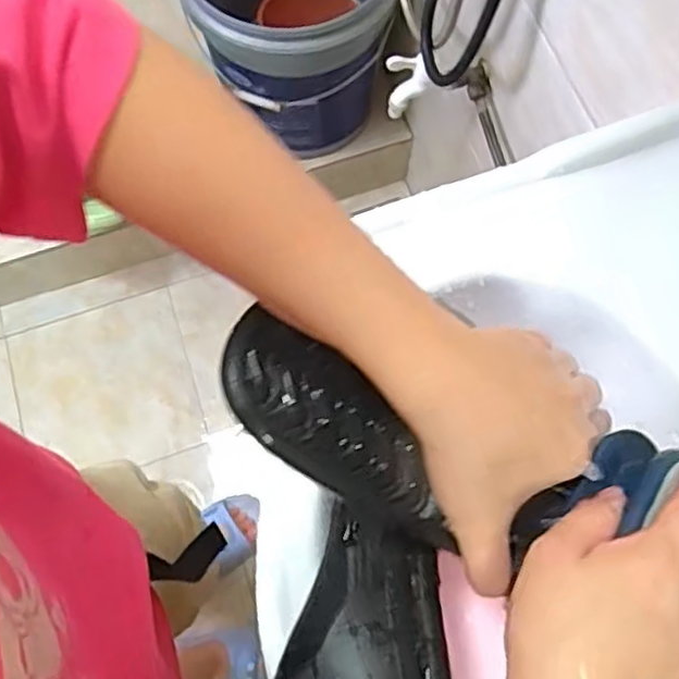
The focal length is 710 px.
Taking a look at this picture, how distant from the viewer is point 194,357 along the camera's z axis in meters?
1.320

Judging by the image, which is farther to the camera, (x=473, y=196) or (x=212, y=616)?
(x=212, y=616)

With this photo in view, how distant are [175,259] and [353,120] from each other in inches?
16.67

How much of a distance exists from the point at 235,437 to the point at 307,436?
0.985m

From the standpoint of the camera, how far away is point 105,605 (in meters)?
0.359

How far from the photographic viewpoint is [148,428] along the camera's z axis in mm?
1259

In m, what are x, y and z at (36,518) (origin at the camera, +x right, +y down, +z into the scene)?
(-0.125, 0.073, 0.308)

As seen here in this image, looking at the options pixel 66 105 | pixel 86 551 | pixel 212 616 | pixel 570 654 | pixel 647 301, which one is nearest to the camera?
pixel 66 105

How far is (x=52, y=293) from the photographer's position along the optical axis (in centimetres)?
132.4

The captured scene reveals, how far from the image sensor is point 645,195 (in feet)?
1.529

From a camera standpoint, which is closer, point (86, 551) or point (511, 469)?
point (511, 469)

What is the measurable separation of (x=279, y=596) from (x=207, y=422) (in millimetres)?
890

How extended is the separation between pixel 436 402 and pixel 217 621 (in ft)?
3.319

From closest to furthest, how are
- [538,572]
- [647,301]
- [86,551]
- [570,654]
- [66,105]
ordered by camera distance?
[66,105]
[570,654]
[538,572]
[86,551]
[647,301]

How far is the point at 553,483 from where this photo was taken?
12.42 inches

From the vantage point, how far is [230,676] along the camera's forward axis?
3.634 ft

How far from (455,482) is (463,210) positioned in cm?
23.4

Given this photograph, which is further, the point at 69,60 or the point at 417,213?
the point at 417,213

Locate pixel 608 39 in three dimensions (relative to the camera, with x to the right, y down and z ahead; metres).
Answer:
(0.229, -0.255, 0.580)

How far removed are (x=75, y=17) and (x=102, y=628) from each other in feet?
0.897

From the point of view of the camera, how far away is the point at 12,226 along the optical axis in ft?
0.830

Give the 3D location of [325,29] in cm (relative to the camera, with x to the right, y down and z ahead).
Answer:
(-1.8, -39.8, 87.7)

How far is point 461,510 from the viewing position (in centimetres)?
29.8
